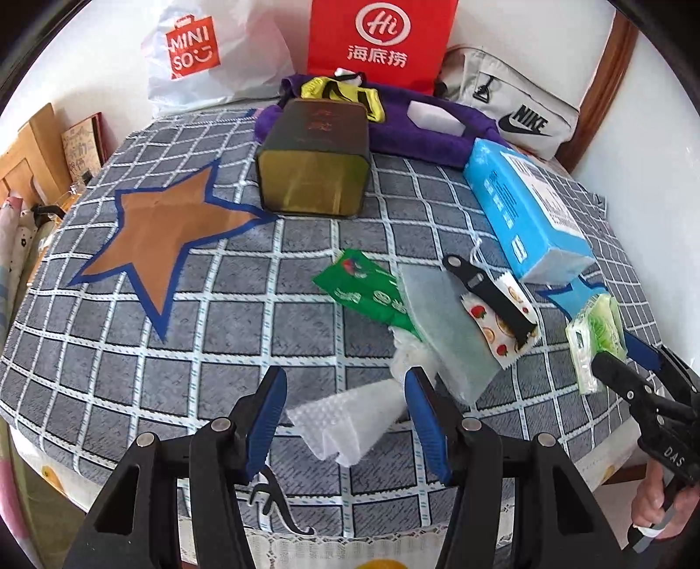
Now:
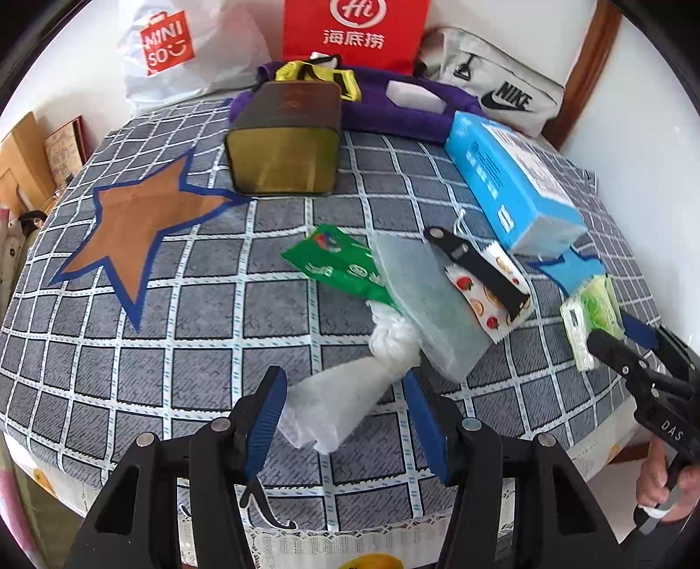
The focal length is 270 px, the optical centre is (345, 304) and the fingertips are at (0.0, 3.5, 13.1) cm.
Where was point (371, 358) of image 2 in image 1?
[391, 380]
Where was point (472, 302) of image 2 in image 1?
[484, 329]
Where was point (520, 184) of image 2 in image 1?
[534, 215]
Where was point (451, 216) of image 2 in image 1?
[468, 245]
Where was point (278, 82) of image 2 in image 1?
[305, 99]
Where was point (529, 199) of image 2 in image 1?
[542, 231]
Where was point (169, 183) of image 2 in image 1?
[194, 193]
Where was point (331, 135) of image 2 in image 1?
[359, 161]
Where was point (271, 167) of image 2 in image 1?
[299, 187]
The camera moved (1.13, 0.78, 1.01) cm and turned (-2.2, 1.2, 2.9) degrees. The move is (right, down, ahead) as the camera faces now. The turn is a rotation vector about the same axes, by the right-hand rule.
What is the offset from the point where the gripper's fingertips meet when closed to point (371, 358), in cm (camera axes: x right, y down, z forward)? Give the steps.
Match in image 1: (391, 380)
Lens distortion: too large to triangulate
Estimated depth: about 13.3 cm
Right of the camera = (x - centre x) * depth / focal length = (371 - 345) * 13.3 / 270 = 1.3 cm
Down from the camera = (y - centre y) * depth / focal length = (358 - 304) * 13.3 / 270 = 2.7 cm
From the fingertips = (right, down, depth) - fingertips = (1.3, 2.7, 13.3) - (0.0, 3.5, 13.1) = (1.3, -0.8, 0.2) cm
If I closed now, would that point be between the fingertips? yes
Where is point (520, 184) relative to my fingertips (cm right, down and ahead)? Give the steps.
Match in image 1: (534, 215)
Lens distortion: too large to triangulate
Estimated depth: about 16.4 cm
Right of the camera: about 13.8 cm
Down from the camera: about -9.5 cm
From the fingertips = (right, down, depth) - fingertips = (13.8, -9.5, 16.4) - (0.0, 3.5, 13.1) = (13.8, -13.0, 3.3) cm
If I closed now, would that point be between the fingertips? no
